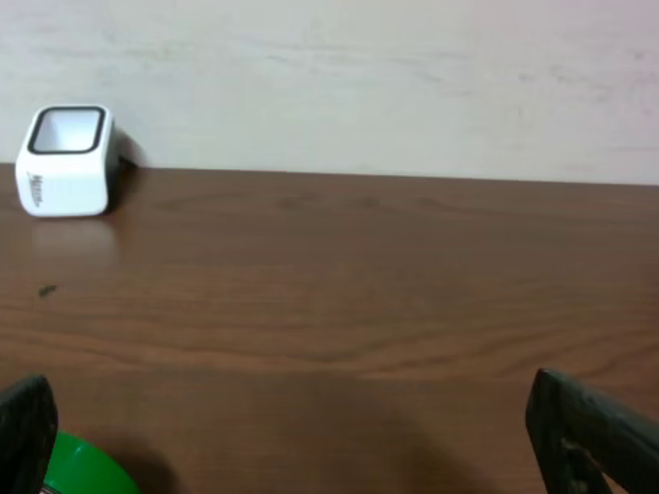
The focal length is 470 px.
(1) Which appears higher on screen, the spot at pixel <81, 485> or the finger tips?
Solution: In the shot, the finger tips appear higher than the spot at pixel <81, 485>.
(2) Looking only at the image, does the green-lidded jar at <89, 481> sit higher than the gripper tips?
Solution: No.
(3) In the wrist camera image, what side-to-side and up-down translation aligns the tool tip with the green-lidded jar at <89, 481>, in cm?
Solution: The gripper is lined up with the green-lidded jar at <89, 481> once it moves 7.9 cm to the left and 9.6 cm down.
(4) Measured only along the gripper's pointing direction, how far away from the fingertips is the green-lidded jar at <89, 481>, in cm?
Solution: Depth-wise, along the approach, the green-lidded jar at <89, 481> lies in front of the fingers by 6.0 cm.
